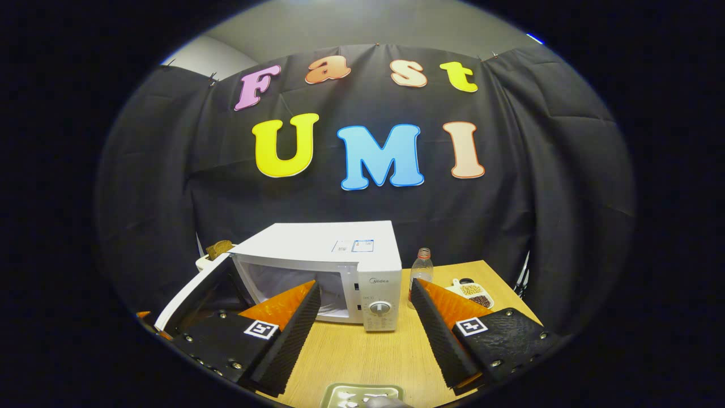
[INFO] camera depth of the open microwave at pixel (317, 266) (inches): 12.7
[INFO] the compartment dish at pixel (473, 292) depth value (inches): 17.1
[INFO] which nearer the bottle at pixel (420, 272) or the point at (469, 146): bottle at pixel (420, 272)
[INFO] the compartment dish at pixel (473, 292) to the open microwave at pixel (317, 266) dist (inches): 18.8
